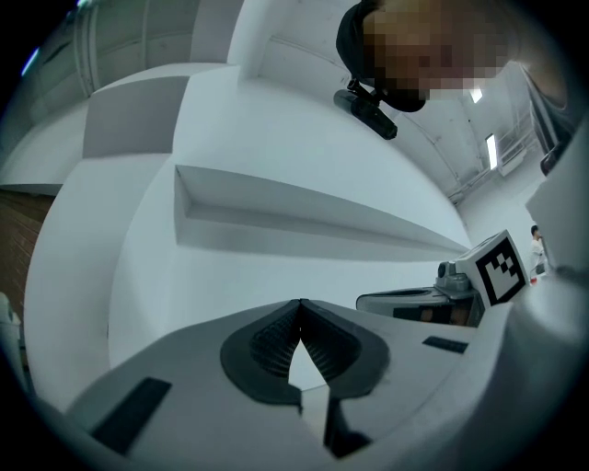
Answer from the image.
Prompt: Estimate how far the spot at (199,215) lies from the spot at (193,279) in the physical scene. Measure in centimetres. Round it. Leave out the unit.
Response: 19

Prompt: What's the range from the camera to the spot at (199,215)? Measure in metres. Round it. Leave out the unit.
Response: 0.37

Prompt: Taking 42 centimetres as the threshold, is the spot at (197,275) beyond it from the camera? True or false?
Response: false

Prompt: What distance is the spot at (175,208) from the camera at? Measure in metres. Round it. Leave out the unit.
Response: 0.29

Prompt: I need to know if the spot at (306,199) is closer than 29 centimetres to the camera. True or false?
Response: false

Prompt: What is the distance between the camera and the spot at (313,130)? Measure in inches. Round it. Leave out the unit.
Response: 19

